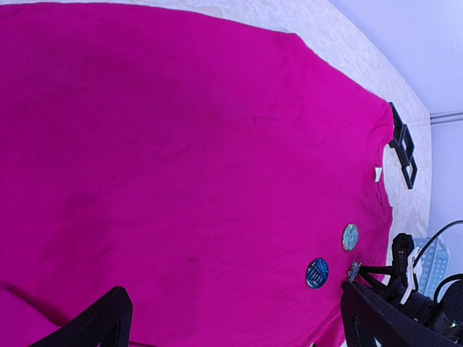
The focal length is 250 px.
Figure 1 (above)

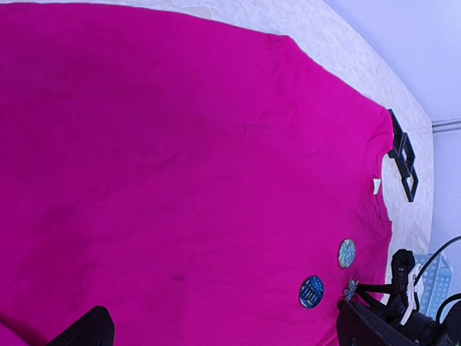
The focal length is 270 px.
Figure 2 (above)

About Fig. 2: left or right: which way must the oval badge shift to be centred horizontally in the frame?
left
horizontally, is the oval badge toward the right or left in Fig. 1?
right
